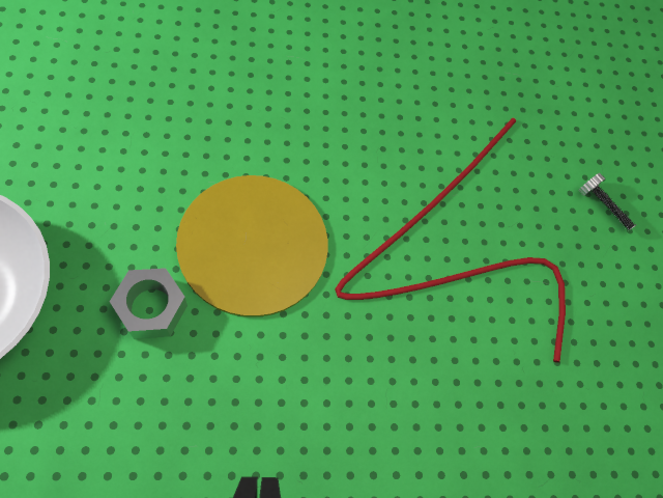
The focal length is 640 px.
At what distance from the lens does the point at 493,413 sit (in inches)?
16.07

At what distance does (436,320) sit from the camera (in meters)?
0.426

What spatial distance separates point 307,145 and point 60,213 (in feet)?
0.572

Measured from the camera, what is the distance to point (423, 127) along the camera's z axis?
480mm

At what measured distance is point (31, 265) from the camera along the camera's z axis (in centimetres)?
39.0

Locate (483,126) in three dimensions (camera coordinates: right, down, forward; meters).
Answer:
(0.116, -0.094, 0.487)

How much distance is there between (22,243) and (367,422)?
241 mm

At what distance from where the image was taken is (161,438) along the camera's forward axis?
0.377 meters

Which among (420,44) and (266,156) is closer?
(266,156)

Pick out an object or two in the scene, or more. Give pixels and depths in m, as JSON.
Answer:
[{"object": "nut", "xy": [142, 284], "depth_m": 0.396}, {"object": "coaster", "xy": [252, 246], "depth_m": 0.424}, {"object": "bolt", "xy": [606, 199], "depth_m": 0.464}]

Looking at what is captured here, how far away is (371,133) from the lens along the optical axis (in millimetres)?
472

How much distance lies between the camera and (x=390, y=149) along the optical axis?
46.9 centimetres

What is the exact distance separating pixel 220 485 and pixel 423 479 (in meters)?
0.122

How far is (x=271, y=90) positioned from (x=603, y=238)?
26.8cm

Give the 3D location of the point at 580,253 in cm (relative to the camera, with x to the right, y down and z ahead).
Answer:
(18.0, 0.3, 45.8)

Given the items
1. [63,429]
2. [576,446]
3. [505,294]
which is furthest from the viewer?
[505,294]

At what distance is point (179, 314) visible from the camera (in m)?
0.398

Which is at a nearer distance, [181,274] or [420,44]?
[181,274]
